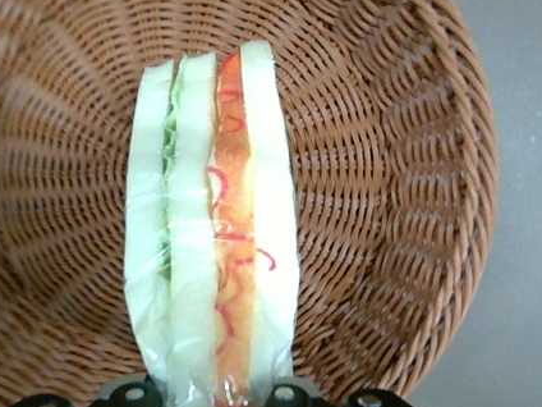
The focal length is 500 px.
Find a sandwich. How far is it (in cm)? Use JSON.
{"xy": [212, 255], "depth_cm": 14.3}
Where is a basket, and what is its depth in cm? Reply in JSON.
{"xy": [31, 140], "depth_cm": 26.4}
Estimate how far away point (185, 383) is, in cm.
12.9
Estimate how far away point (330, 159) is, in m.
0.258
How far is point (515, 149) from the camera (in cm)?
27.5
